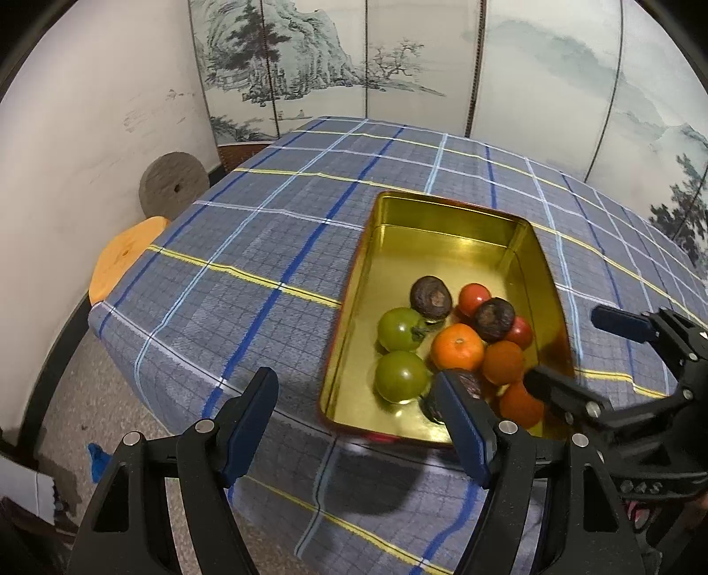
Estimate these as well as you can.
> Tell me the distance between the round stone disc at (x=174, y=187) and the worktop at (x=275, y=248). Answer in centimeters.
~139.1 centimeters
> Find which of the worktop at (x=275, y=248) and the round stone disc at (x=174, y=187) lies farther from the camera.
The round stone disc
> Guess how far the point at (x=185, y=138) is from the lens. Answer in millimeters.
~1168 millimeters
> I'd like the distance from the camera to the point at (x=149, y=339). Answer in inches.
~8.5 inches
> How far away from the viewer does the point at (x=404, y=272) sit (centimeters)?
~26.4 centimeters
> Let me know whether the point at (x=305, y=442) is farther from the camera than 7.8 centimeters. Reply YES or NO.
YES
